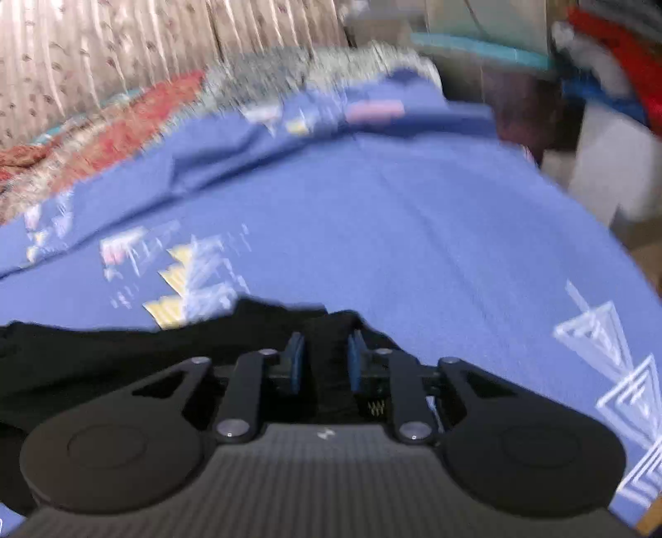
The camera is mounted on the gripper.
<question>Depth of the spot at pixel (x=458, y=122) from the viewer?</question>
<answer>Close to 348 mm.</answer>
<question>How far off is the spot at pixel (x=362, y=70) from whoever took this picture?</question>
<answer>I'd say 468 mm.</answer>
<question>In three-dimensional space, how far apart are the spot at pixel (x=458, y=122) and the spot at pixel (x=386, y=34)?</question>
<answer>It's about 667 mm.</answer>
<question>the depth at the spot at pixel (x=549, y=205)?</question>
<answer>Roughly 232 mm from the viewpoint.</answer>
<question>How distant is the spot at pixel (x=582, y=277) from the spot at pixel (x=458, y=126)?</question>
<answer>They're about 262 mm apart.</answer>
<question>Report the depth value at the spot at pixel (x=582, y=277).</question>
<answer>The depth is 172 mm.</answer>
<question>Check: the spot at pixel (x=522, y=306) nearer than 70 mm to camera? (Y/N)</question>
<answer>N</answer>
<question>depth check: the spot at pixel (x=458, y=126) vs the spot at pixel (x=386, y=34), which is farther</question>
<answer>That would be the spot at pixel (x=386, y=34).</answer>
